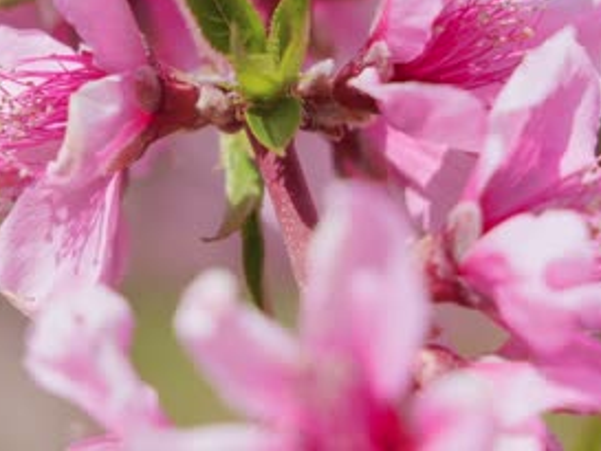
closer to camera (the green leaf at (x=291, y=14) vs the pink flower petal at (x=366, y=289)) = pink flower petal
